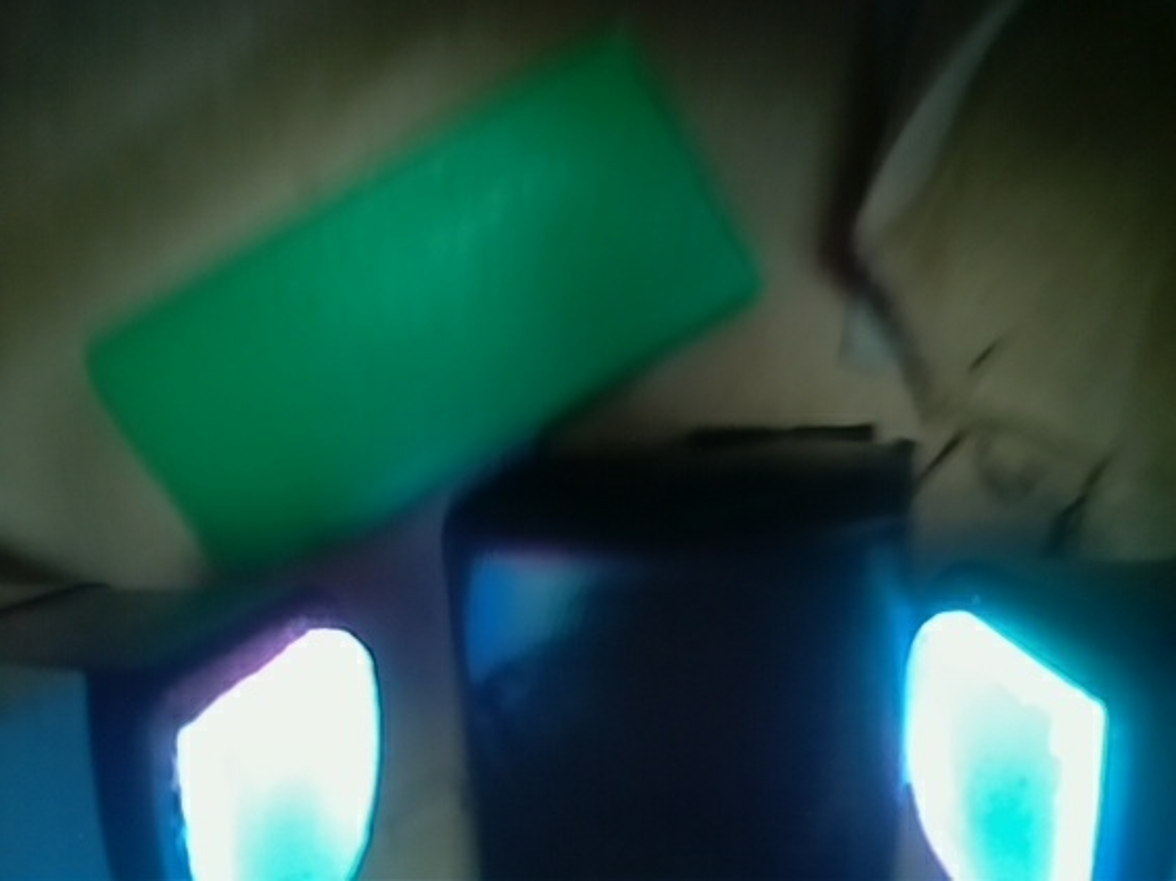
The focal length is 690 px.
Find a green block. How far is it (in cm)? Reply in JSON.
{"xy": [546, 245], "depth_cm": 6.8}
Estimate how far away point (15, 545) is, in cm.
8.2
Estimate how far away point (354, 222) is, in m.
0.067
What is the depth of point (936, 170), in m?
0.080
